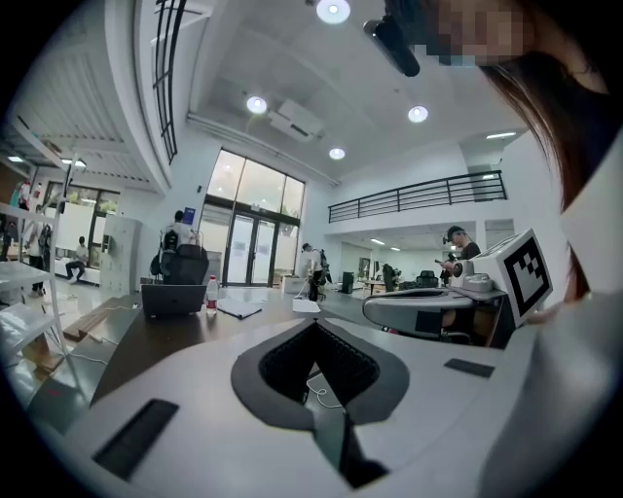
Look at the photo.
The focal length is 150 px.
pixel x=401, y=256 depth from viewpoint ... 518 cm
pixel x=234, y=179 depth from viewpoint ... 404 cm
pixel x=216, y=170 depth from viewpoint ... 365 cm
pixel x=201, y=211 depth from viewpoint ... 328 cm
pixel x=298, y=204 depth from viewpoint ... 556 cm
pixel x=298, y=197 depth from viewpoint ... 557 cm
